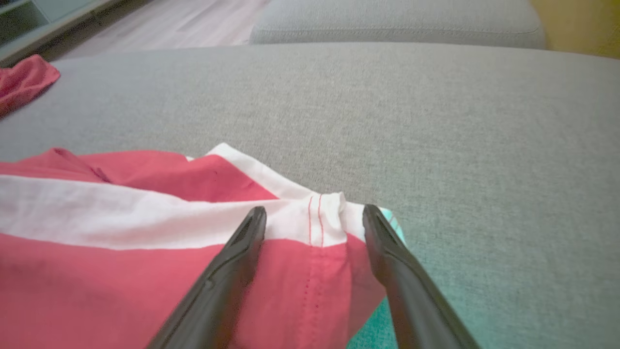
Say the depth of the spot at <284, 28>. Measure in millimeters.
roughly 445 mm
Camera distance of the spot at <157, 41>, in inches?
roughly 56.7 in
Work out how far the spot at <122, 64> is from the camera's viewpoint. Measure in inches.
roughly 12.6 in
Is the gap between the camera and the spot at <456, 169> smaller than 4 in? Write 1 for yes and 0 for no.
0
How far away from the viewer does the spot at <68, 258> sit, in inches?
roughly 4.1 in
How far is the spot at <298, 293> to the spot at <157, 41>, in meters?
roughly 1.916 m
